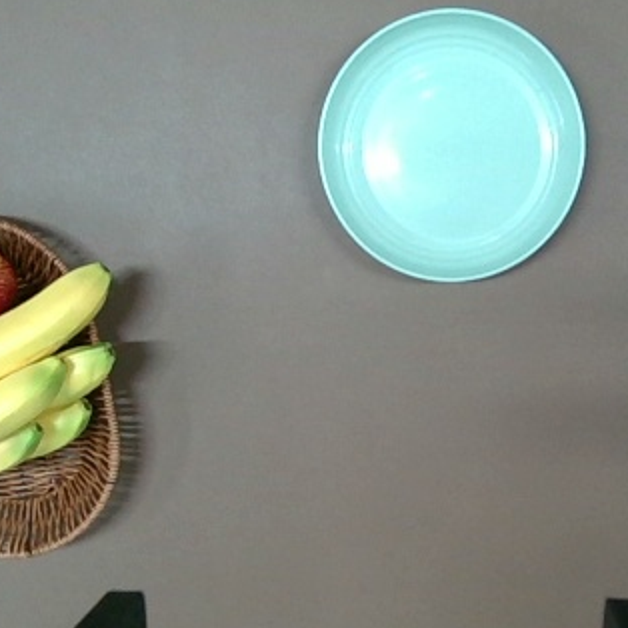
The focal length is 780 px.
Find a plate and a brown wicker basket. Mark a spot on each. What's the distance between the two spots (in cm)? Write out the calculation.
Plate: at (451, 121), depth ≈ 59.2 cm
Brown wicker basket: at (29, 511), depth ≈ 64.9 cm
Offset in the image plane ≈ 47.0 cm
Depth offset = 64.9 - 59.2 = 5.7 cm
Total distance = sqrt(offset in the image plane^2 + depth offset^2) = sqrt(47.0^2 + 5.7^2) = 47.3 cm
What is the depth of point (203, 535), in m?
0.661
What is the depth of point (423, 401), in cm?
63.5
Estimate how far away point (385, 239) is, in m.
0.601
